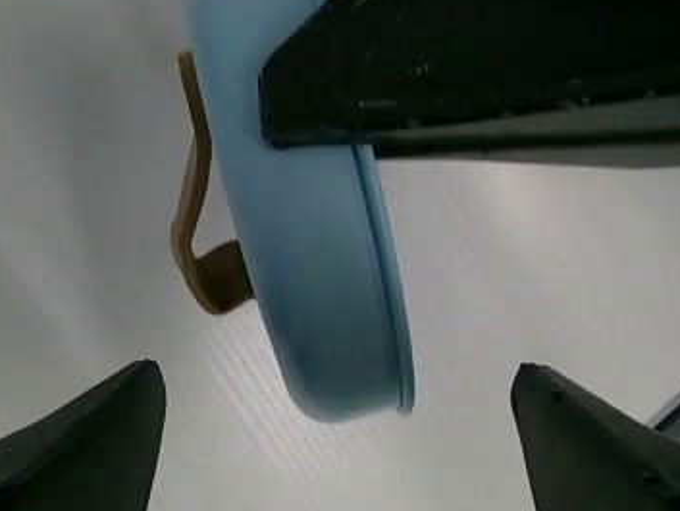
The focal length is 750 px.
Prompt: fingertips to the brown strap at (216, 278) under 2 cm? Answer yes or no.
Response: No.

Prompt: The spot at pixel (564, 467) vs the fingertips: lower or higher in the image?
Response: Lower.

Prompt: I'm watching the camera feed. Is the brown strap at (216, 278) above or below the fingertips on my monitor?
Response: Above.

